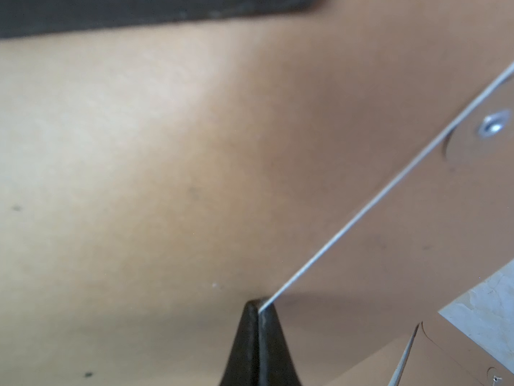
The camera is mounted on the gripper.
[request] What left-right and up-down translation of the end effector aligns it with the paper disc located at [491, 127], leaving depth alone?
[reply] 6.2 centimeters right, 7.0 centimeters up
